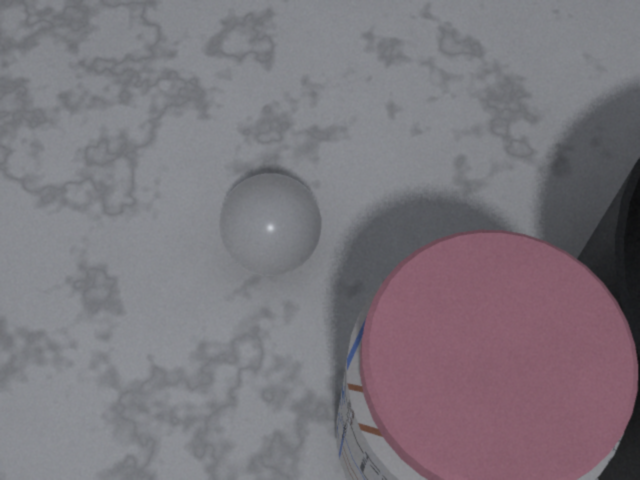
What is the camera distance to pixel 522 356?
27.2 centimetres

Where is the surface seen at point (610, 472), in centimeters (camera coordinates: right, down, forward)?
(11.0, 8.8, 35.2)

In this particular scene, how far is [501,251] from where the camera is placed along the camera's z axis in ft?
0.937

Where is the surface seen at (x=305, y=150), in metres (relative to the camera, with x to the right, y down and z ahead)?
(-0.007, -0.041, 0.427)

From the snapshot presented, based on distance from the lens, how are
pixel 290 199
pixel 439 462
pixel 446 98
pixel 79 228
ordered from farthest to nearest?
1. pixel 446 98
2. pixel 79 228
3. pixel 290 199
4. pixel 439 462

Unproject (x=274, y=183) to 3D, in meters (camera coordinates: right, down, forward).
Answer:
(-0.018, -0.023, 0.373)

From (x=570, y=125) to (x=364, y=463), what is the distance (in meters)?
0.210

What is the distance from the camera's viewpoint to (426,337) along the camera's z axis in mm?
273

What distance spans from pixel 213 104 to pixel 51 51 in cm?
8.4

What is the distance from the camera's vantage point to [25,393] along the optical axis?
0.376 meters

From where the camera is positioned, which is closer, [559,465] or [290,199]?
[559,465]

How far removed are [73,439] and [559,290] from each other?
203 mm

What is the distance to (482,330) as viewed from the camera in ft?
0.901

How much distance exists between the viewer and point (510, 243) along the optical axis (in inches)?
11.29

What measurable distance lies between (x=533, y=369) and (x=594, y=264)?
0.076m

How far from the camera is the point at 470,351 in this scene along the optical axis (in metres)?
0.272

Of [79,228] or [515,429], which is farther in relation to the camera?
[79,228]

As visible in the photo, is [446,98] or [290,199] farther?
[446,98]

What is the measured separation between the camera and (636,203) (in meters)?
0.394

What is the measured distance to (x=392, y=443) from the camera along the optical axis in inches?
10.55

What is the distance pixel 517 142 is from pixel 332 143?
86 mm

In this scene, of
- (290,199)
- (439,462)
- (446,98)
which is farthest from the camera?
(446,98)

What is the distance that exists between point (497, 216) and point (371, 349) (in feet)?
0.534
